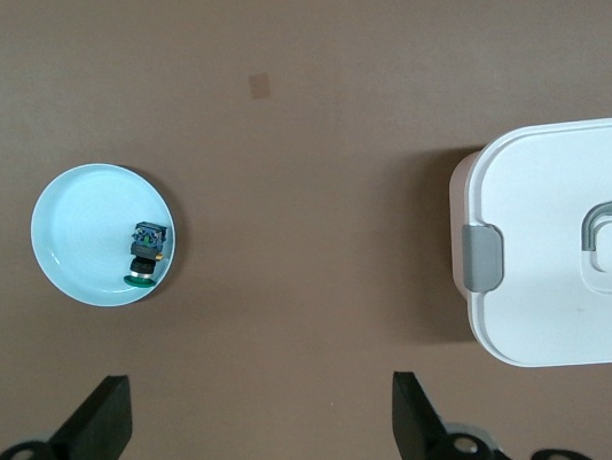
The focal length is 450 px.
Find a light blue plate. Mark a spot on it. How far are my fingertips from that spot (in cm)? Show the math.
Where the fingertips would meet: at (264, 381), depth ≈ 16.4 cm
Light blue plate: at (88, 211), depth ≈ 57.6 cm
Ahead = object depth - fingertip depth = 57.6 - 16.4 = 41.2 cm
Right of the fingertips ≈ -25.5 cm
Down from the fingertips ≈ -6.5 cm
Total distance = sqrt(ahead^2 + right^2 + down^2) = sqrt(41.2^2 + (-25.5)^2 + (-6.5)^2) = 48.9 cm
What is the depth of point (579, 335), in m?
0.426
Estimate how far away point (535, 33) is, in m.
0.538
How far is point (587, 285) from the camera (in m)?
0.423
